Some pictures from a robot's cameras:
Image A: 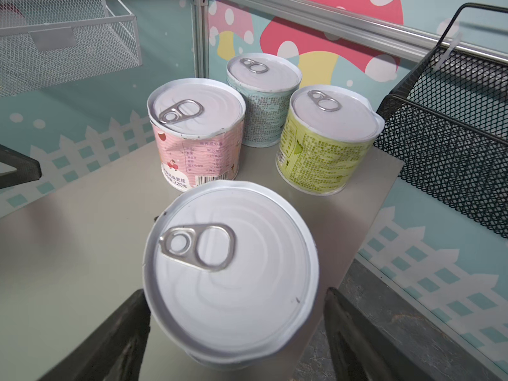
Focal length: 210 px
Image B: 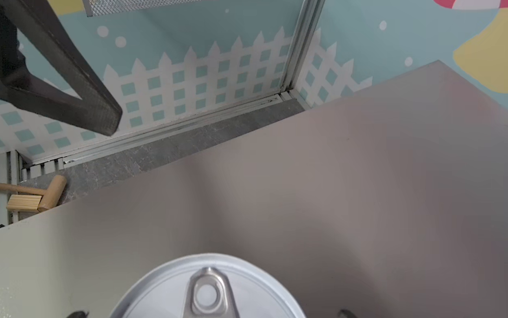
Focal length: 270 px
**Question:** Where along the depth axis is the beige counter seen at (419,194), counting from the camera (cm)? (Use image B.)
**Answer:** 21.4 cm

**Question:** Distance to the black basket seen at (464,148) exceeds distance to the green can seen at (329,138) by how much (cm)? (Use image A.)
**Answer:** 5.6 cm

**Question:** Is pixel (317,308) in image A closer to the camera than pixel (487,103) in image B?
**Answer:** yes

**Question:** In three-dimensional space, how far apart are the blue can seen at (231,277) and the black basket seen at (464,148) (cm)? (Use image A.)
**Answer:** 25.1 cm

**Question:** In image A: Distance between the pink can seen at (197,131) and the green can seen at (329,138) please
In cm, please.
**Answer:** 9.4 cm

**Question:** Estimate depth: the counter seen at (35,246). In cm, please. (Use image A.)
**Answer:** 13.8 cm

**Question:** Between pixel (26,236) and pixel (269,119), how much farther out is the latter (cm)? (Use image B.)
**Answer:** 59.1 cm

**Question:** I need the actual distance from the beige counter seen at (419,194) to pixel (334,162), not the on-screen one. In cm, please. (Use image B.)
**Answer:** 6.0 cm

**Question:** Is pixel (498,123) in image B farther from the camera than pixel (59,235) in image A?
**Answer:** yes

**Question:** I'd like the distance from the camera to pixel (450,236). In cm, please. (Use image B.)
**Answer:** 19.9 cm

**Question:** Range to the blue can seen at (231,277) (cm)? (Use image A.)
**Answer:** 8.9 cm

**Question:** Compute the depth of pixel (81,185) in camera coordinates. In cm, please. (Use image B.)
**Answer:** 57.0 cm

